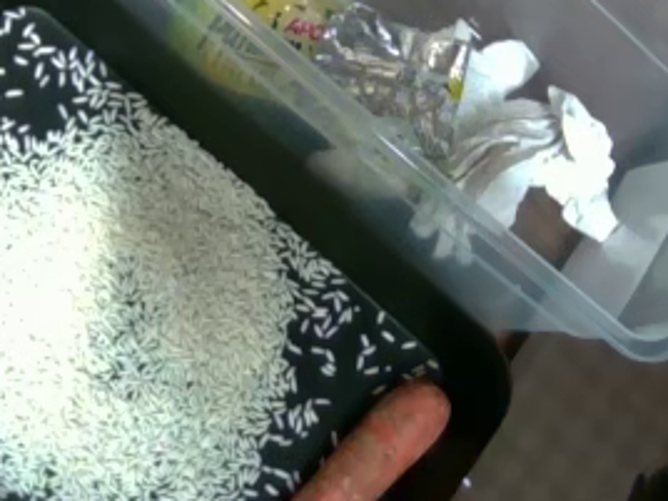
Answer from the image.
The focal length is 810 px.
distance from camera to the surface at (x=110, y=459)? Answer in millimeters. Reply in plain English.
Depth: 312 mm.
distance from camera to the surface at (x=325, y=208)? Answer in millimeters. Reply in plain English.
Depth: 339 mm.
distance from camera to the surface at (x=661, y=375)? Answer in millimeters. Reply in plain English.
Depth: 409 mm.
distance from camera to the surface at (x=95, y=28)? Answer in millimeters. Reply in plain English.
Depth: 319 mm.
